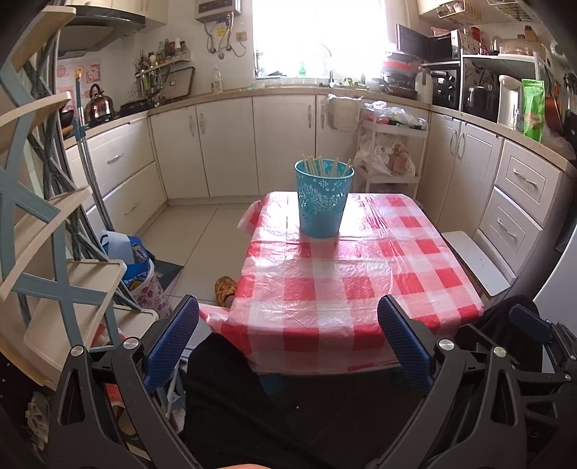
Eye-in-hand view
Q1. Identify whichever of the red-and-white checked plastic cloth at column 324, row 288 and point column 239, row 218 lies farther from the camera.
A1. point column 239, row 218

Q2. Depth reading at point column 280, row 180 in m? Digits only.
A2. 1.43

Q3. How far is the red-and-white checked plastic cloth at column 324, row 288 located from point column 186, row 79 in m? Digits only.
A3. 1.89

Q4. Not the pixel distance, the real one: how far is point column 274, row 169 from point column 280, row 180 in m? Digits only.
A4. 0.09

Q5. Is it more than 1m from the camera to point column 186, row 79?
A5. yep

Q6. What depth would a depth sensor at the camera report for point column 214, row 172 in m? Digits only.
A6. 1.40

